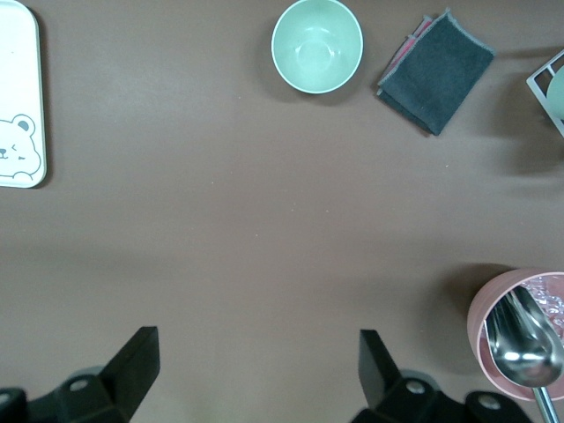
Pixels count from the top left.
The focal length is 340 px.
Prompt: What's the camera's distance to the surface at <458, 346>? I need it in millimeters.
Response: 580 millimeters.

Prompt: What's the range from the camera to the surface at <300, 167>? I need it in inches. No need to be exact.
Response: 21 inches.

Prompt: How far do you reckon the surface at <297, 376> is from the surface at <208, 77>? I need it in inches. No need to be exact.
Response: 20 inches.

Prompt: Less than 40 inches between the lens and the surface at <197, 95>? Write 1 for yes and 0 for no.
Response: 1

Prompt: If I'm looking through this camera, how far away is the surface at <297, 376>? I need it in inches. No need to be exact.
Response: 23 inches.

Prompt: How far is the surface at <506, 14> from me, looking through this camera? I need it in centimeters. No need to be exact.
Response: 49 centimeters.

